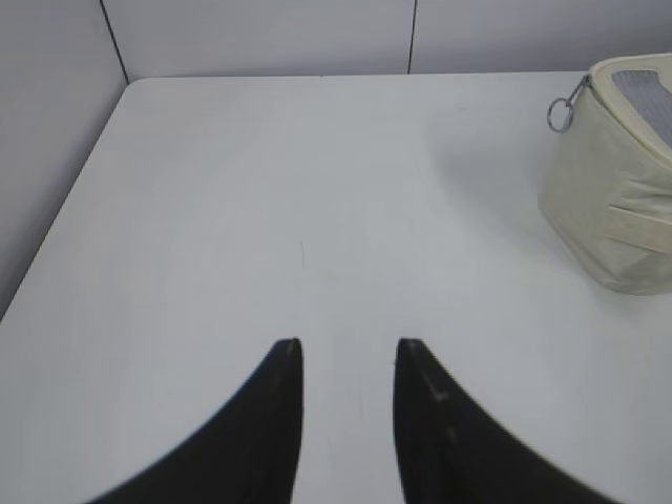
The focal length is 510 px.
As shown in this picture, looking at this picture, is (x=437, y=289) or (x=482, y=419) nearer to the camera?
(x=482, y=419)

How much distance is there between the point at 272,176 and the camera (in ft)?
1.961

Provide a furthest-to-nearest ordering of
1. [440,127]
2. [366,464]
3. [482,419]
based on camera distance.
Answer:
[440,127]
[366,464]
[482,419]

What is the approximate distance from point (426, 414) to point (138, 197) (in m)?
0.551

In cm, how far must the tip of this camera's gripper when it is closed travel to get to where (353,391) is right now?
29.7

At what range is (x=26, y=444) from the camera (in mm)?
380

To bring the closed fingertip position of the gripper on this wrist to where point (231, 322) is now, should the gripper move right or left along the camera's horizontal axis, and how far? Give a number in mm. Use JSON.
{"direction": "left", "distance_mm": 94}

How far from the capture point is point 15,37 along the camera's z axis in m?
0.524

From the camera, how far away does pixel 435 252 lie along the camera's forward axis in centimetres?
50.6

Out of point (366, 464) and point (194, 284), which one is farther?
point (194, 284)

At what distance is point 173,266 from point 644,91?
44.0cm

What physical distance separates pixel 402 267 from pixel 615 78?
0.239m

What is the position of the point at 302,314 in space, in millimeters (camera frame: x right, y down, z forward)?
(-29, 70, 456)

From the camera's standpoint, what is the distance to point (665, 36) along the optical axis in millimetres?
792

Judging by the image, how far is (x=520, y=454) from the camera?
7.4cm

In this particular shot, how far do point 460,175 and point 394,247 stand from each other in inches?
5.48

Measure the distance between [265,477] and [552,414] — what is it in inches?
14.66

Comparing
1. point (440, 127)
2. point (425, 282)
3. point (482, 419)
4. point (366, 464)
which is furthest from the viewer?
point (440, 127)

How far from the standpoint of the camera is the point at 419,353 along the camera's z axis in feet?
0.359

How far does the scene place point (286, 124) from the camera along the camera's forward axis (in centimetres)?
67.8

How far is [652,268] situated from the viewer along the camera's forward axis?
43.5 centimetres

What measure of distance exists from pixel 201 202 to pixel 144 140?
0.516 feet

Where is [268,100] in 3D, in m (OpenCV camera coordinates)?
(-0.095, -0.188, 0.724)

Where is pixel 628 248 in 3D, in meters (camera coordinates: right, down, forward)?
(0.241, 0.011, 0.430)

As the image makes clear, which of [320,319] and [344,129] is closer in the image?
[320,319]

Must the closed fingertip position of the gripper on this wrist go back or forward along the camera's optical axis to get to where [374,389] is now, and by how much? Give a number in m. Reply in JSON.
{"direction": "forward", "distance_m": 0.284}

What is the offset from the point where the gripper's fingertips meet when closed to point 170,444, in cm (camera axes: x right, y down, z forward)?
(-12.2, 12.0, 25.7)
